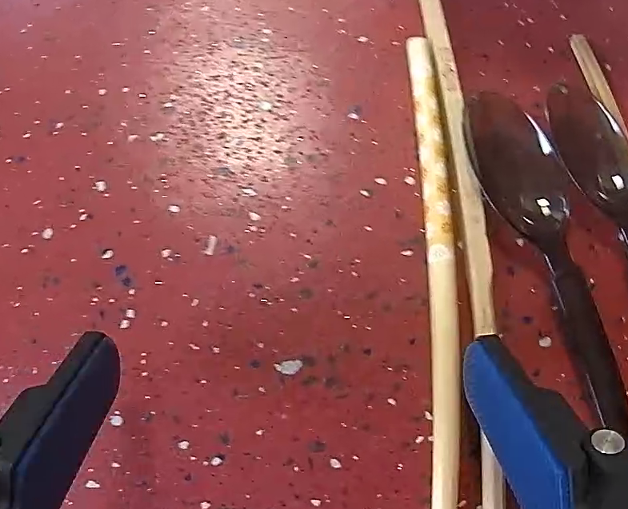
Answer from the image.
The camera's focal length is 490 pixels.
[request] Can you tell if the patterned pale chopstick at [437, 218] is more than 29 centimetres away from the camera? Write 1 for yes and 0 for no.
[reply] 0
[request] How far back from the lens is the plain chopstick at [466, 177]? No need to be exact. Don't use digits.
[reply] fourteen centimetres
[request] Does the camera see the spot at [82, 1] at a greater distance than the spot at [518, 507]? Write 1 for yes and 0 for no.
[reply] 1
